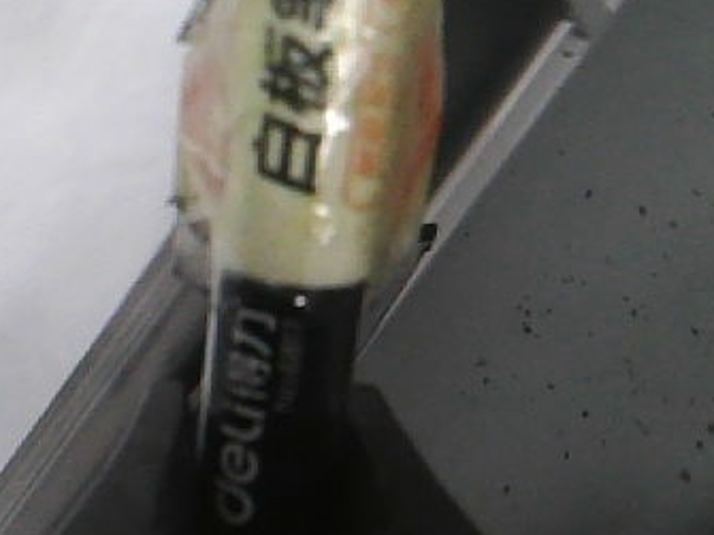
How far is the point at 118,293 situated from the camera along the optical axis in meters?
0.240

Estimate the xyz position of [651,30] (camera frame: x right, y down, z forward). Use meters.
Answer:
(0.274, -0.222, 0.998)

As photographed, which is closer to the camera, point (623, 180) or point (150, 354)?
point (150, 354)

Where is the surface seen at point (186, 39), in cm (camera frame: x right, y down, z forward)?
(-1.8, -2.5, 11.1)

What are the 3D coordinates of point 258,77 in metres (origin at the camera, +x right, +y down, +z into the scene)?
(-0.008, -0.016, 0.089)

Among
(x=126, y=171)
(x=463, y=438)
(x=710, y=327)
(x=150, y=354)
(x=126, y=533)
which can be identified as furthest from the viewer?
(x=463, y=438)

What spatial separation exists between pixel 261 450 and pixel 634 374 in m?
0.954

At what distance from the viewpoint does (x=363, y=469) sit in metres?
0.095

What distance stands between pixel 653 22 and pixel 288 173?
974 millimetres

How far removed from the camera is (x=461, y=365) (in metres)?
1.061

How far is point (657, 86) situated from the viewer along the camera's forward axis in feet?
3.273

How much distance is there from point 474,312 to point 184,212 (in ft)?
3.137

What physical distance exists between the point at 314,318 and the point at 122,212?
144 mm

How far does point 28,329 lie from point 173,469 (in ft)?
0.505

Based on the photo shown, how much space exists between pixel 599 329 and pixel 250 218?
3.141 feet

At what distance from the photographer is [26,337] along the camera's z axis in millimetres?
235

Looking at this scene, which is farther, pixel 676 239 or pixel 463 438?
pixel 463 438

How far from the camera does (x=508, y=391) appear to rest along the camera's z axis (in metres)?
1.049

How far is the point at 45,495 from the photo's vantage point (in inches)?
10.04

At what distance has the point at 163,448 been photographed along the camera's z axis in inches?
3.77

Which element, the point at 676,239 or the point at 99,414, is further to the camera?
the point at 676,239

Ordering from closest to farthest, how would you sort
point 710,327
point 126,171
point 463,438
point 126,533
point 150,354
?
point 126,533 → point 126,171 → point 150,354 → point 710,327 → point 463,438

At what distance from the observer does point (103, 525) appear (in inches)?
3.28
